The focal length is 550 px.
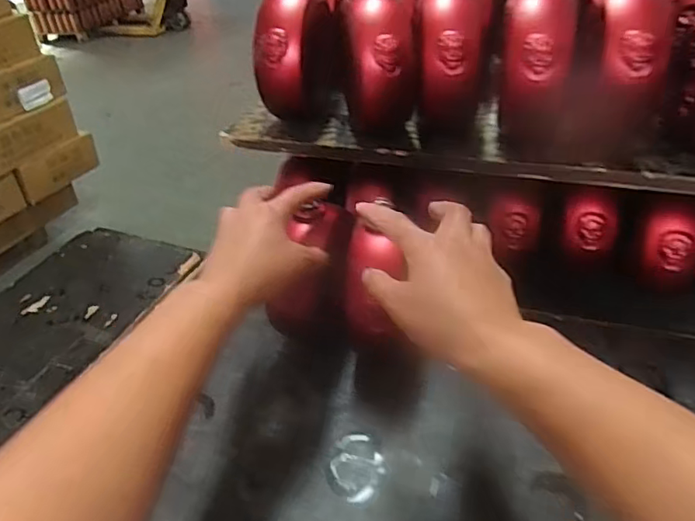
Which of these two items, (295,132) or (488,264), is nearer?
(488,264)

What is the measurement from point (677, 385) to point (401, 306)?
31.7 centimetres

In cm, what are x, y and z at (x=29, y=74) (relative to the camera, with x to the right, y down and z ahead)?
(-121.3, -71.2, 207.7)

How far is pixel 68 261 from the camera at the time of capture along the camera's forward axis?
2.067 m

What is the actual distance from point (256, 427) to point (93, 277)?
1802mm

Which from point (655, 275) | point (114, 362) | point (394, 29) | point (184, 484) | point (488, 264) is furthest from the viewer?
point (655, 275)

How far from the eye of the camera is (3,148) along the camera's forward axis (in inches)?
80.01

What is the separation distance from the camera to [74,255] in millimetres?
2095

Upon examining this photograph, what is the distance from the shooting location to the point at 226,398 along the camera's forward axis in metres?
0.523

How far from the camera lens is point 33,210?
2.198 m

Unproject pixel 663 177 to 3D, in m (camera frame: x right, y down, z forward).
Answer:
(0.275, -0.073, 0.482)

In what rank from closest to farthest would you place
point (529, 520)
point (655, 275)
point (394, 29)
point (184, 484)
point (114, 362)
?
point (114, 362) → point (529, 520) → point (184, 484) → point (394, 29) → point (655, 275)

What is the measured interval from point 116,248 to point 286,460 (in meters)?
1.864

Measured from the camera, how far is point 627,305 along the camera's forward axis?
57.5 cm

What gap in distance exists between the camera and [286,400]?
52.3cm

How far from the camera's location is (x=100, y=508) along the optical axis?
0.243 metres

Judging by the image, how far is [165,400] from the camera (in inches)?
11.40

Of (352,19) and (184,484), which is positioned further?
(352,19)

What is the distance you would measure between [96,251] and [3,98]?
64.9cm

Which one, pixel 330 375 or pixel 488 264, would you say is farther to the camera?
pixel 330 375

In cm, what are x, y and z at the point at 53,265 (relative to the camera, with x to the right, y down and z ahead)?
(-109.9, 2.0, 205.4)

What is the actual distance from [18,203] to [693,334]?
7.341 ft

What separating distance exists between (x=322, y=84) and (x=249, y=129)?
0.107 m
